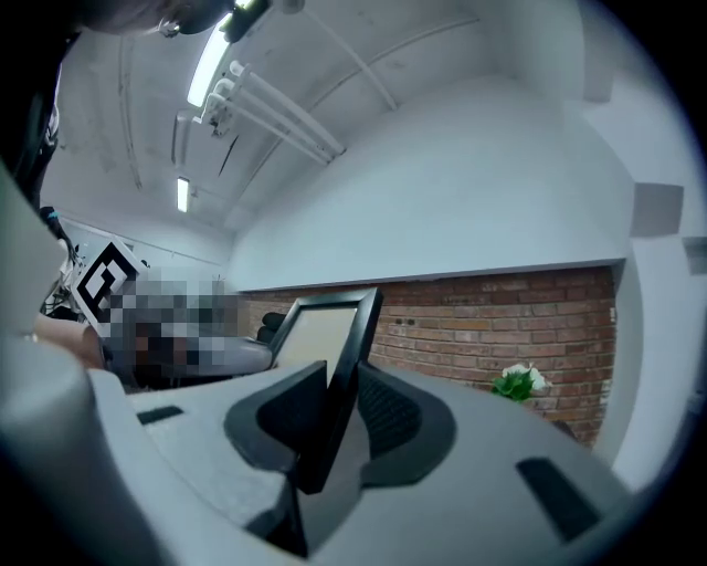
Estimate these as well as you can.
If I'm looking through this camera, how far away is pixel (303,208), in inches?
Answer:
It's about 65.8 inches away.
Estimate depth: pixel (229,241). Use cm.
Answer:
Pixel (229,241) sits about 390.0 centimetres away.
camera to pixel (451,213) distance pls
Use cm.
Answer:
Pixel (451,213) sits about 68.8 centimetres away.
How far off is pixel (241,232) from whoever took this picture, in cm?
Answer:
Looks like 365.0 centimetres.
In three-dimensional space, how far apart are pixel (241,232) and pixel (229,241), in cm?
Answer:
Around 61.6 centimetres, point to point.
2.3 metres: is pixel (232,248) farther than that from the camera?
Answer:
Yep
